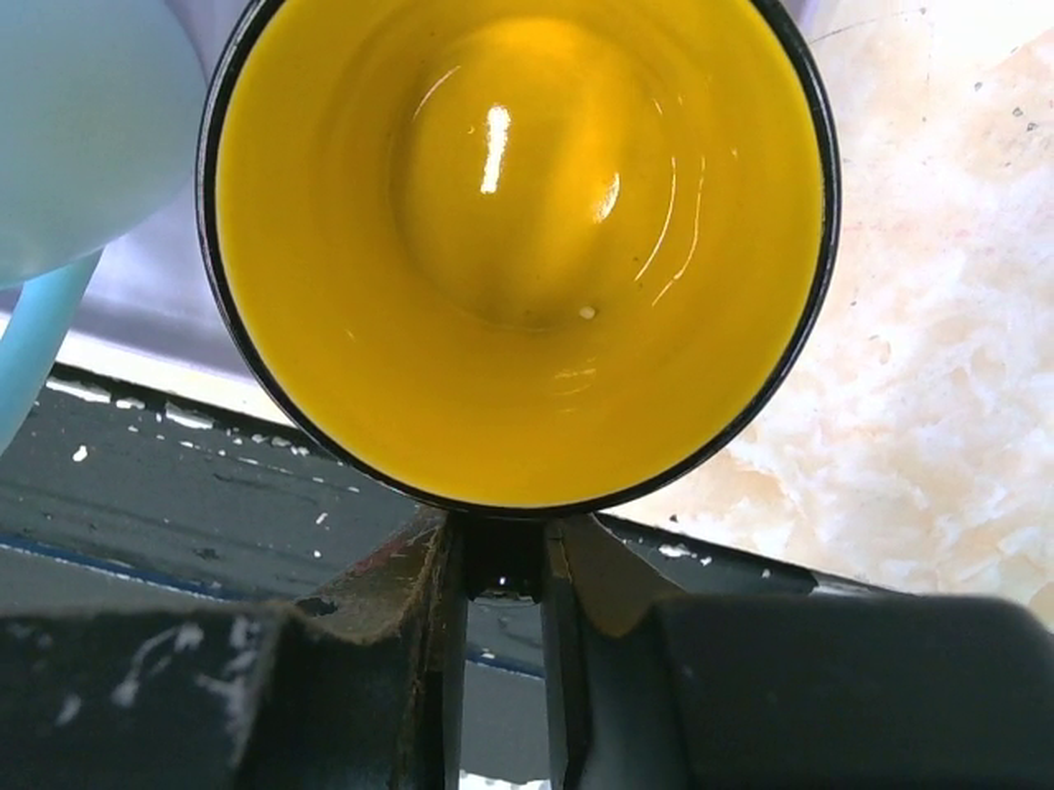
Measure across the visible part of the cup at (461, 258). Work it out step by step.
Physical size: about 8.9 cm
Opposite edges: (206, 258), (834, 258)
Size in pixels = 834 - 206 = 628 px
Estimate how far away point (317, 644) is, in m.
0.041
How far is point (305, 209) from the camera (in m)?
0.110
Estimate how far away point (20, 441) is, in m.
0.200
